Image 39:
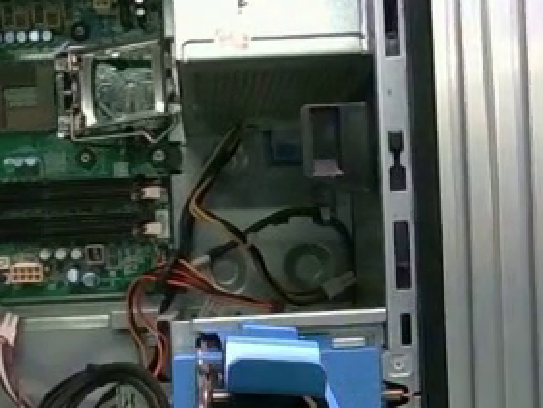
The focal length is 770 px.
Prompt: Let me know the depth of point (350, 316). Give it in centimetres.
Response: 30.4 cm

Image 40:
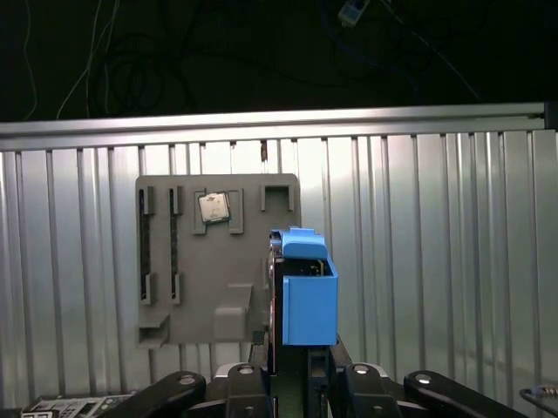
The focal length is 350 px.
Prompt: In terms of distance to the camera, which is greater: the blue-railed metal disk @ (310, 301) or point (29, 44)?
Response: Point (29, 44)

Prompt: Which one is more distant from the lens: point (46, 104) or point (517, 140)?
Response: Point (46, 104)

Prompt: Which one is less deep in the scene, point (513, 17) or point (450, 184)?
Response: Point (450, 184)

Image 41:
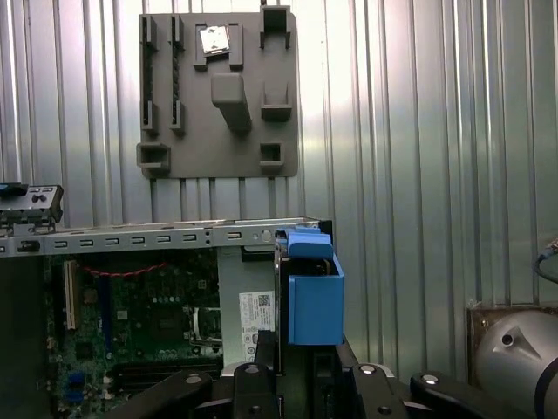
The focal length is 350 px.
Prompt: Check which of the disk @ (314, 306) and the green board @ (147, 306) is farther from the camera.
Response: The green board

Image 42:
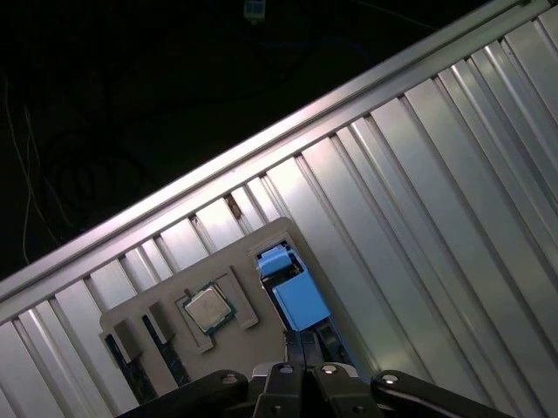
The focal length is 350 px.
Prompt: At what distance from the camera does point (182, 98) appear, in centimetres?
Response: 114.9 cm

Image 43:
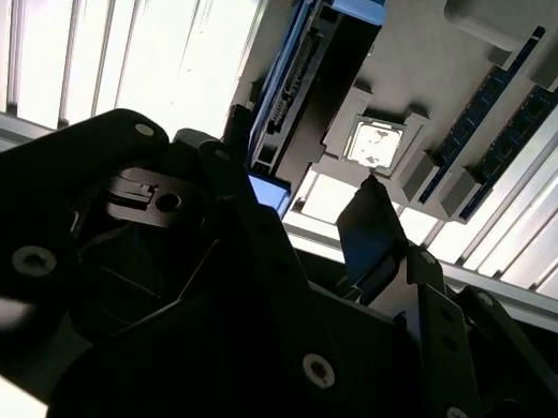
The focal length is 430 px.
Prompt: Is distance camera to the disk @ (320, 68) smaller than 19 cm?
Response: Yes

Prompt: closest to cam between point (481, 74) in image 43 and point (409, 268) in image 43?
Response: Point (409, 268) in image 43

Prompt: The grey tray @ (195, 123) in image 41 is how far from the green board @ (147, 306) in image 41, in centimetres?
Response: 24.6 cm

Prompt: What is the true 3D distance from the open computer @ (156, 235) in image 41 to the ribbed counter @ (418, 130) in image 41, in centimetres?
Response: 36.8 cm

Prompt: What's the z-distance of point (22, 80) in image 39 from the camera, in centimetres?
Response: 44.8 cm

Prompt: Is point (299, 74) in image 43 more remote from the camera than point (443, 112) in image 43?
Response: No

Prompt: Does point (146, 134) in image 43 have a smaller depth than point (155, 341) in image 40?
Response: Yes

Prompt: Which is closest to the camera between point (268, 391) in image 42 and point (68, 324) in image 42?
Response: Point (268, 391) in image 42

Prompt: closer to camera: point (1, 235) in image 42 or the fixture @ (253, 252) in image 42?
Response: The fixture @ (253, 252) in image 42

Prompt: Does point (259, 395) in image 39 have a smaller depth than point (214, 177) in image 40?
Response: Yes

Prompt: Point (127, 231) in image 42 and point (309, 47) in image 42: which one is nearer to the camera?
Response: Point (127, 231) in image 42

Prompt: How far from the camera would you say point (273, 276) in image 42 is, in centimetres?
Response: 18.1 cm

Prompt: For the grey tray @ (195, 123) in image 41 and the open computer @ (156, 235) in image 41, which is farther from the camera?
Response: The grey tray

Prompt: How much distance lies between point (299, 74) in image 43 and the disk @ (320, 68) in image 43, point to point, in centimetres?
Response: 0.7 cm

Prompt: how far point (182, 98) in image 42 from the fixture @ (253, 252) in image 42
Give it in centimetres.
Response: 97.8 cm

